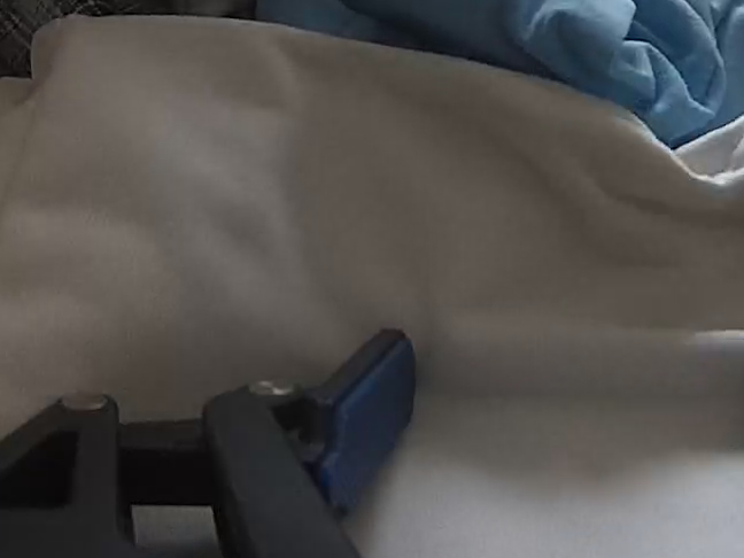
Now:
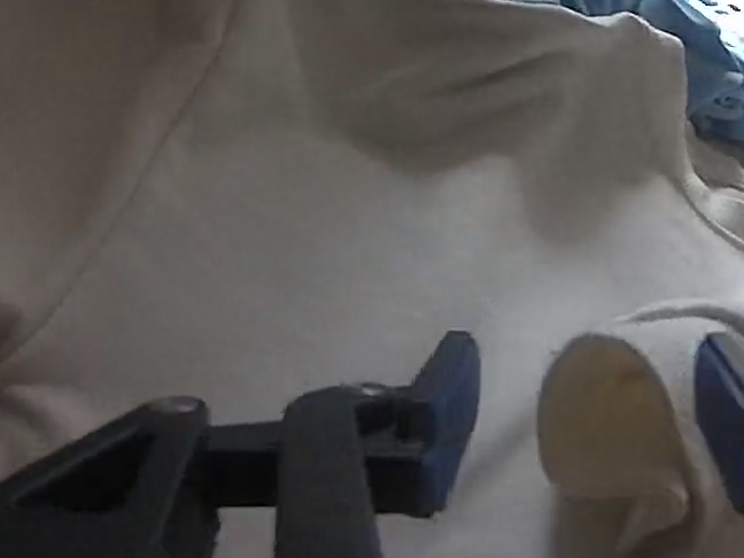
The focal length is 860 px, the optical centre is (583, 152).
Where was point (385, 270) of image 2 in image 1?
out of view
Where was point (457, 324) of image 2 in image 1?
out of view
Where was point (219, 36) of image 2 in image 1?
out of view
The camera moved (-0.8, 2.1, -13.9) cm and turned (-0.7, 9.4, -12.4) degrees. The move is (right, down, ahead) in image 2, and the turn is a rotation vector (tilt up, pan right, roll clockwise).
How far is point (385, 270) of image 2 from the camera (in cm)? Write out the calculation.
Same point in image 1: out of view, so can't triangulate
Estimated depth ≈ 22.8 cm
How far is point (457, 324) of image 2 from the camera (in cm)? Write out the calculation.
Same point in image 1: out of view, so can't triangulate
Estimated depth ≈ 23.2 cm
